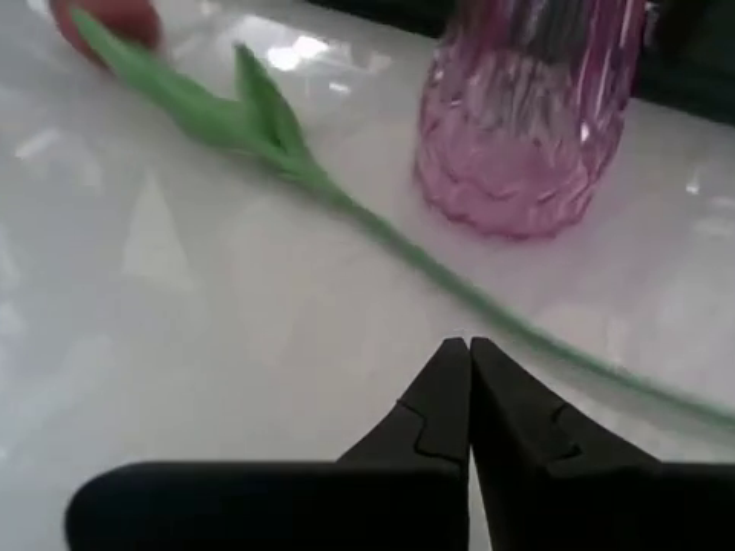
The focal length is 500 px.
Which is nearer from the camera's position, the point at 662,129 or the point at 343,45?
the point at 662,129

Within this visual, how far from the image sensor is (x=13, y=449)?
0.122 m

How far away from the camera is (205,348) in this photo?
0.142 m

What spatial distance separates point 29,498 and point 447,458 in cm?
10.4

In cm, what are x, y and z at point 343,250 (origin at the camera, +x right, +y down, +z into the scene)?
(-0.7, -0.8, 16.9)

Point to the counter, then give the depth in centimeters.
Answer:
(109,322), 14.7 centimeters

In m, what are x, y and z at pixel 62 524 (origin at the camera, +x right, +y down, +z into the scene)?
(-0.064, 0.053, 0.112)

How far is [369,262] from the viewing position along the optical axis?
0.165m

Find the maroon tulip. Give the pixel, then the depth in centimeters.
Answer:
[216,110], 19.8 centimeters

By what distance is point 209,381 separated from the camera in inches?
5.30

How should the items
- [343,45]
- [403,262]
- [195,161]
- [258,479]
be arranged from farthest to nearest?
[343,45] → [195,161] → [403,262] → [258,479]

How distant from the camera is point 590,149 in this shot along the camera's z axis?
151mm

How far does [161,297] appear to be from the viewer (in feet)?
0.504

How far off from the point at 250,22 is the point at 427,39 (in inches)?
3.94

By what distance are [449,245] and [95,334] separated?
0.110 meters

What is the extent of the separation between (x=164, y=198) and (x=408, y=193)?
0.088 meters

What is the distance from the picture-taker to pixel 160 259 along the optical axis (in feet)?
0.538

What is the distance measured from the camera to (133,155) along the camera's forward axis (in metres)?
0.201

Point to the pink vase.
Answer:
(527, 115)

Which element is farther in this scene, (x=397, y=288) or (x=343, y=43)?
(x=343, y=43)
